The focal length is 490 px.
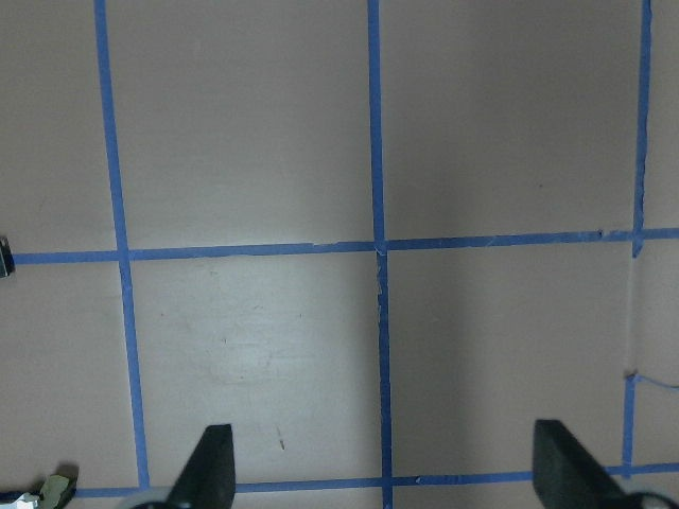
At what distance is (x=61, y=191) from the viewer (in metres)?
0.45

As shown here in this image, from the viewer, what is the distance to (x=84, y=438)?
0.48 metres

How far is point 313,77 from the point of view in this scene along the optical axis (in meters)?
0.44

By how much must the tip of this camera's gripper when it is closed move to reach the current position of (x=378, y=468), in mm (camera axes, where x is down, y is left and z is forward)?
(154, -23, 330)

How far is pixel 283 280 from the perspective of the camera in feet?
1.52

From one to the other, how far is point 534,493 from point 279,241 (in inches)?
14.18

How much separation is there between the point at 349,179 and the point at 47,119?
277 millimetres

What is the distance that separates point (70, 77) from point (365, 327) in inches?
13.75

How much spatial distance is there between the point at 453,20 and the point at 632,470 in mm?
471

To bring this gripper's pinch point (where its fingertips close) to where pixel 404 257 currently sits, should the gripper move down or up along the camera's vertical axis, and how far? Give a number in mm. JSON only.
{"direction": "up", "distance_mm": 57}

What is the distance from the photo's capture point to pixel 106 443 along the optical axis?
0.48 metres

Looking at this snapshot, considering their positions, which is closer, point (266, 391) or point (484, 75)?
point (484, 75)

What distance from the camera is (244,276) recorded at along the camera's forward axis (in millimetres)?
462

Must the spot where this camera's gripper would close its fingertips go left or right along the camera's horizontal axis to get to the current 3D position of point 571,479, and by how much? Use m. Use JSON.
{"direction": "right", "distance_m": 0.044}

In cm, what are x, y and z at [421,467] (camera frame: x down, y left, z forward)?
(21.0, -7.9, 49.1)

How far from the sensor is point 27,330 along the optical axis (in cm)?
46.5

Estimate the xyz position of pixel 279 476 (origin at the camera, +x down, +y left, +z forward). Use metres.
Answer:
(0.219, 0.062, 0.490)

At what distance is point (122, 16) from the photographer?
43.0 centimetres

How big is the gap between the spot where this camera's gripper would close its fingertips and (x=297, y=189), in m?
0.32

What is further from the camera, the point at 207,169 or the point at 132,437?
the point at 132,437

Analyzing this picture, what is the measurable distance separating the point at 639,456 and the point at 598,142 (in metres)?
0.32

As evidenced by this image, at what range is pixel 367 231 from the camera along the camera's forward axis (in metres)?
0.46

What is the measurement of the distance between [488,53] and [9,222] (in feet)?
1.52

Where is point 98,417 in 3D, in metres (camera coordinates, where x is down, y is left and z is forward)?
(0.157, 0.238, 0.478)
